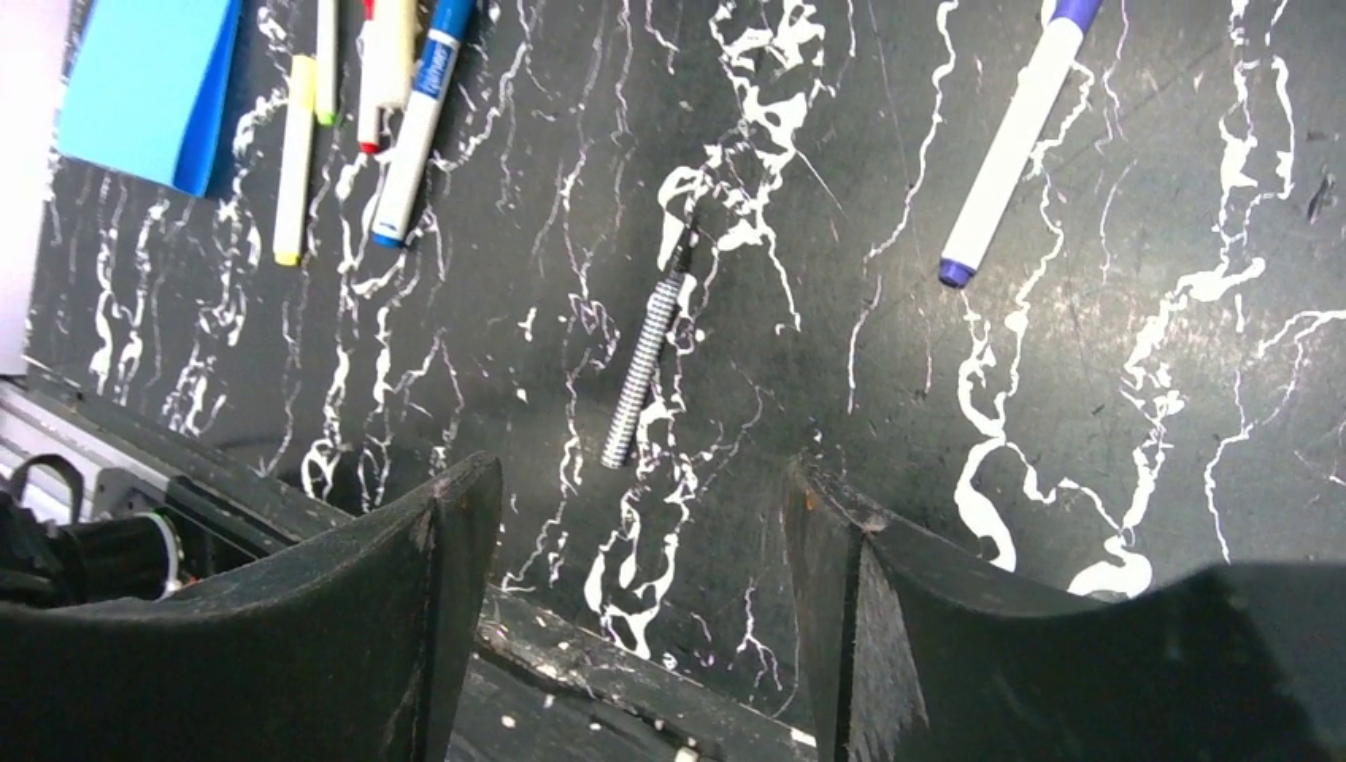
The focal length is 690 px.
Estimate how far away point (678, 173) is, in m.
0.303
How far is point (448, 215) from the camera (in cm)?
36.1
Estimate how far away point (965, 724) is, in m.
0.061
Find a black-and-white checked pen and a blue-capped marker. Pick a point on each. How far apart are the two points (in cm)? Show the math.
Black-and-white checked pen: pixel (661, 308), depth ≈ 29.6 cm
Blue-capped marker: pixel (1045, 72), depth ≈ 23.6 cm
Offset across the image ≈ 15.4 cm
Depth offset = 29.6 − 23.6 = 6.0 cm
Total distance = √(offset across the image² + depth offset²) = √(15.4² + 6.0²) = 16.5 cm
